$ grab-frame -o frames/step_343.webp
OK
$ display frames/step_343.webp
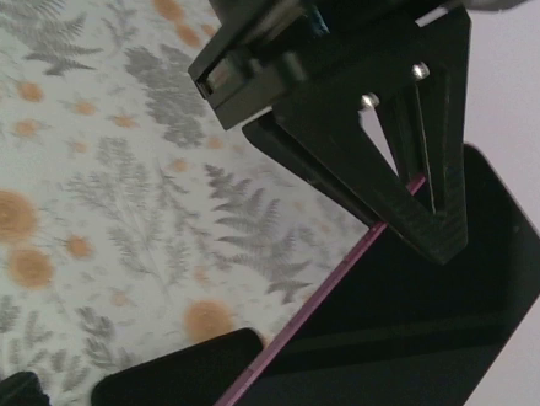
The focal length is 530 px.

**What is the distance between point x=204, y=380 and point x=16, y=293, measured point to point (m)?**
About 0.146m.

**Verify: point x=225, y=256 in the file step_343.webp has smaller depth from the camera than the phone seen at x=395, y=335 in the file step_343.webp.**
No.

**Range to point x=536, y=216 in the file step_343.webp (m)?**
About 0.490m.

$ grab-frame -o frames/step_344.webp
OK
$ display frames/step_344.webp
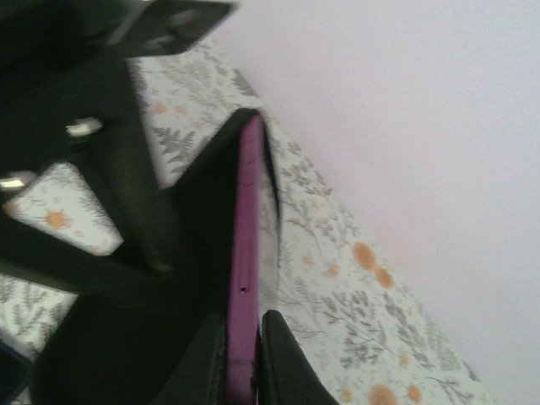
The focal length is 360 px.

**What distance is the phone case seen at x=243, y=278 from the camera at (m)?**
About 0.094m.

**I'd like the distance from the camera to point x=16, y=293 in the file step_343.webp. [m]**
About 0.357m.

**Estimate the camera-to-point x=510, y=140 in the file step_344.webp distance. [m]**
About 0.382m.

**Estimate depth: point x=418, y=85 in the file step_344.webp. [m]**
About 0.414m.

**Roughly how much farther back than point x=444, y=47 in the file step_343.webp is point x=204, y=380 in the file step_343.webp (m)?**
About 0.242m.

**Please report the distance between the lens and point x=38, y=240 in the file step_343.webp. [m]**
About 0.384m.

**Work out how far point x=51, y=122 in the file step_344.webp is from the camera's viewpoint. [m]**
About 0.079m.

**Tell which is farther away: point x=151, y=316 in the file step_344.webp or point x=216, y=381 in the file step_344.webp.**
Point x=151, y=316 in the file step_344.webp.

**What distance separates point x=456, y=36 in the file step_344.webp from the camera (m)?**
About 0.374m.

